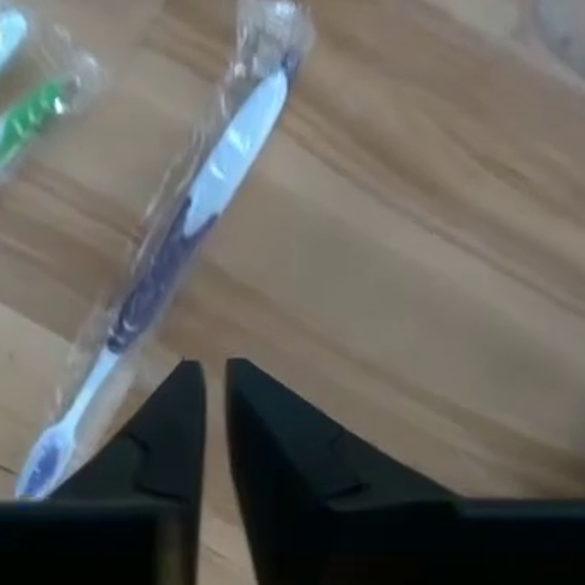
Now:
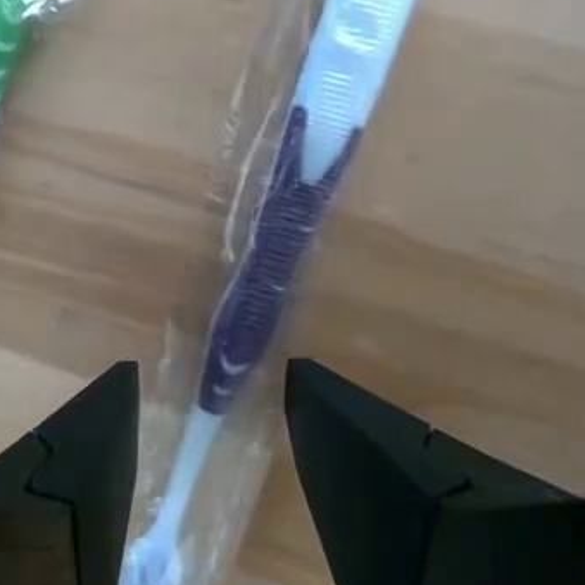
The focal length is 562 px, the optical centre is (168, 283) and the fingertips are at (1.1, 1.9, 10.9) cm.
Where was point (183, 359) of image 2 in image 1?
[99, 319]
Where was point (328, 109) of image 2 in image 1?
[203, 202]
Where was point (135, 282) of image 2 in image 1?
[77, 269]
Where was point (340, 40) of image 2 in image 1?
[219, 172]
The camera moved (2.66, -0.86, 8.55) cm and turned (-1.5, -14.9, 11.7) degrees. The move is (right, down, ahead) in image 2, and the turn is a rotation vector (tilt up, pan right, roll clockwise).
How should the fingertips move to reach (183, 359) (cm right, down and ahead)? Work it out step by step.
In image 1: (99, 319)
Lens distortion: small
Corrected for the turn = (99, 319) rotated by (1.5, 14.9, -11.7) degrees = (252, 303)
Parallax in x = 252 - 183 = 69 px
Pixels from centre = 252 - 168 = 84 px
Depth = (focal length * move right - pixels from centre * move ahead) / parallax = (562 * 2.66 - 84 * 8.55) / 69 = (1494.92 - 718.2) / 69 = 776.72 / 69 = 11.3 cm
Right of the camera = (x - centre x) * depth / focal length = (183 - 168) * 11.3 / 562 = 0.3 cm
Down from the camera = (y - centre y) * depth / focal length = (359 - 283) * 11.3 / 562 = 1.5 cm
From the fingertips = (right, down, depth) - fingertips = (0.3, 1.5, 11.3) - (1.1, 1.9, 10.9) = (-0.8, -0.4, 0.4) cm
Is that point where the fingertips would close? yes
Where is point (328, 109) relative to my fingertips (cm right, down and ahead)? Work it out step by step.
In image 1: (203, 202)
Lens distortion: small
Corrected for the turn = (203, 202) rotated by (1.5, 14.9, -11.7) degrees = (335, 162)
Parallax in y = 162 - 109 = 53 px
Pixels from centre = 162 - 283 = -121 px
Depth = (focal length * move down - pixels from centre * move ahead) / parallax = (562 * (-0.86) - (-121) * 8.55) / 53 = (-483.32 - (-1034.55)) / 53 = 551.23 / 53 = 10.4 cm
Right of the camera = (x - centre x) * depth / focal length = (328 - 168) * 10.4 / 562 = 3.0 cm
Down from the camera = (y - centre y) * depth / focal length = (109 - 283) * 10.4 / 562 = -3.2 cm
From the fingertips = (right, down, depth) - fingertips = (3.0, -3.2, 10.4) - (1.1, 1.9, 10.9) = (1.9, -5.1, -0.5) cm
Is that point where the fingertips would close? no
